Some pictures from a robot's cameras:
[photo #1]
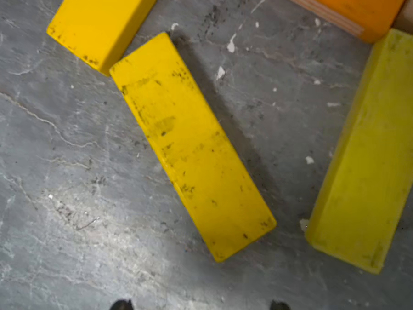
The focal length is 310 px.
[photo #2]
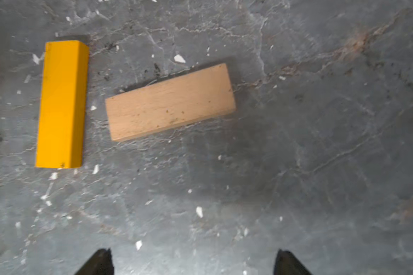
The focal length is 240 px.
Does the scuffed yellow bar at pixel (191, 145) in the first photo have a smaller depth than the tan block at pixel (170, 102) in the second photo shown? Yes
